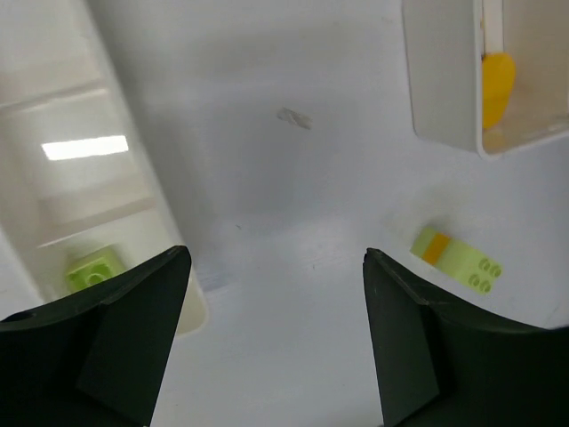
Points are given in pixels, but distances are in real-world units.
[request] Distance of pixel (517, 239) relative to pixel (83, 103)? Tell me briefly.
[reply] Straight-line distance, pixel (83, 103) to pixel (517, 239): 46.4 cm.
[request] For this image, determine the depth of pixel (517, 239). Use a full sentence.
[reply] The camera is separated from pixel (517, 239) by 41.0 cm.
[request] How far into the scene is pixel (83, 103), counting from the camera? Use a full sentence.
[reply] In camera coordinates, pixel (83, 103) has a depth of 24.5 cm.
